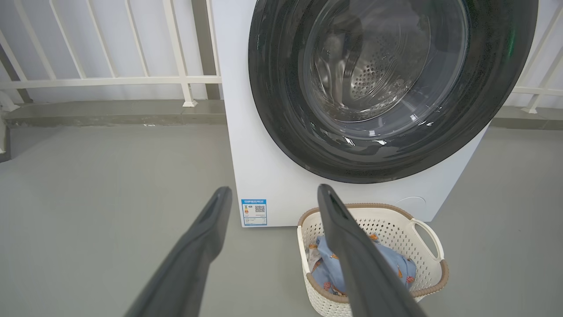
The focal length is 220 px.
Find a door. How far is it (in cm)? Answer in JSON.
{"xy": [272, 110], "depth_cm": 39.8}
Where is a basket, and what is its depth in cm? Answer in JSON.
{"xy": [422, 273], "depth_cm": 45.9}
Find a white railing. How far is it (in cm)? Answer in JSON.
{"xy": [109, 80], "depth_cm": 110.2}
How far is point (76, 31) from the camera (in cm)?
97.8
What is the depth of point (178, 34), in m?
1.01
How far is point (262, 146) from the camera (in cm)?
46.4
